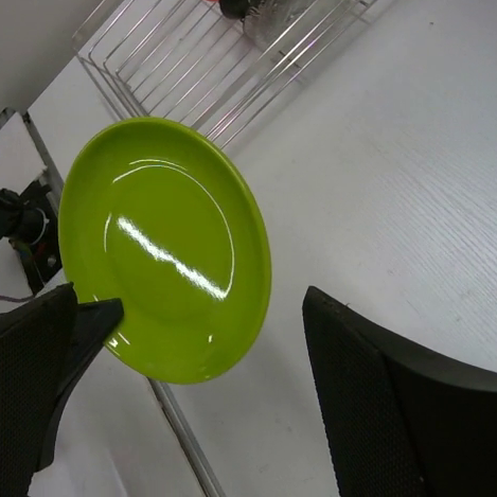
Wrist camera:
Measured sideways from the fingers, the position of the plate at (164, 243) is 0.019 m left.
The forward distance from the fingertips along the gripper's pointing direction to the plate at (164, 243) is 0.077 m.
